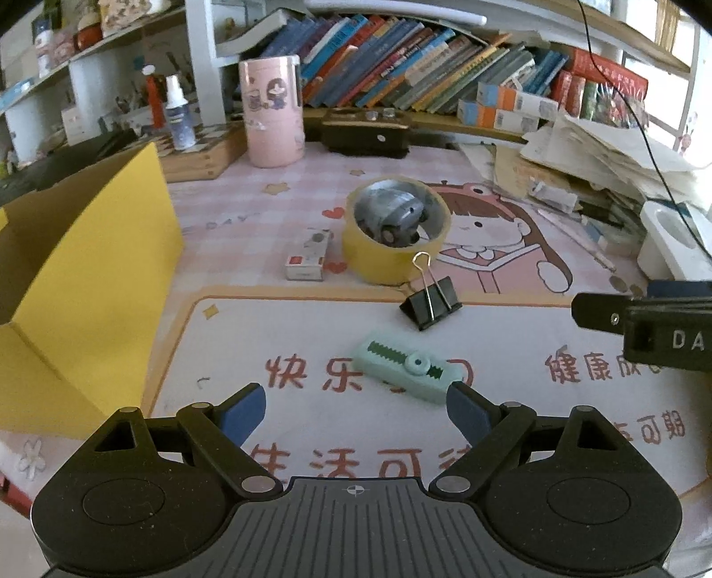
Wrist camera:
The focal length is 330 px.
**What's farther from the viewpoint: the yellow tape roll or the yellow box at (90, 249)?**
The yellow tape roll

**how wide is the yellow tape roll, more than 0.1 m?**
No

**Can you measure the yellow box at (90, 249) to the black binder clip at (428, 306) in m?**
0.229 m

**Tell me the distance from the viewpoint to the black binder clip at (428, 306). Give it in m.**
0.236 m

